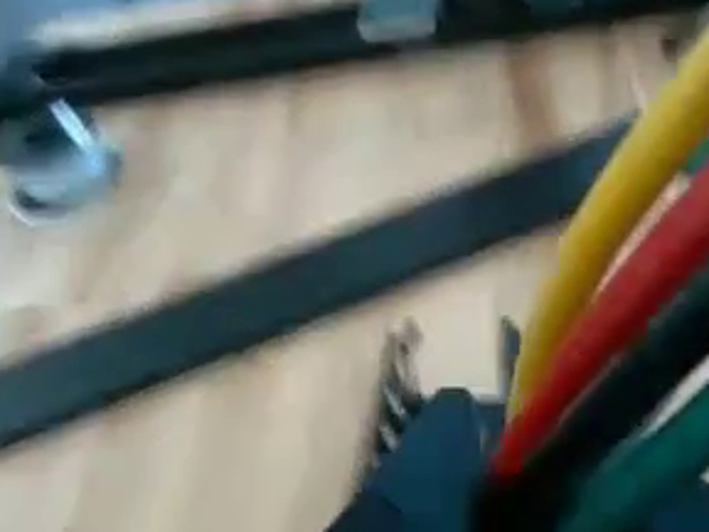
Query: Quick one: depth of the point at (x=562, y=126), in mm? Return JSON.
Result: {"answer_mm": 463}
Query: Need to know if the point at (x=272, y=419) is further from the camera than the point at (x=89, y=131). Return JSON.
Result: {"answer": false}
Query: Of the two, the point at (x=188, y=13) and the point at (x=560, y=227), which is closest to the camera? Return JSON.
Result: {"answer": "point at (x=560, y=227)"}
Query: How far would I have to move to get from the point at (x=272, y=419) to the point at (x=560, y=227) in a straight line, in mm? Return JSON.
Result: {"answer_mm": 170}
